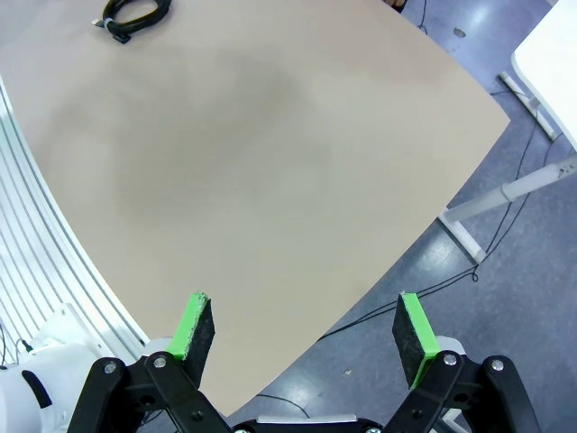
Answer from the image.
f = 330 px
Going straight from the surface at (293, 228) to the coil at (136, 16) covers forty-five centimetres.
The nearer to the camera, of the surface at (284, 305) and the surface at (100, 332), is the surface at (284, 305).
Given the surface at (87, 310) and the surface at (106, 49), the farther one from the lens is the surface at (87, 310).
Along the camera's viewing axis, the coil at (136, 16) is forty-four centimetres out.
The distance from the camera to the surface at (491, 226) is one hundred thirty-one centimetres.
The distance from the camera to the surface at (524, 135) is one hundred forty centimetres.
Relative to the camera, the surface at (293, 228) sits at a depth of thirty-eight centimetres.
As the crow flies, the surface at (87, 310) to the surface at (106, 49) is forty-five centimetres.
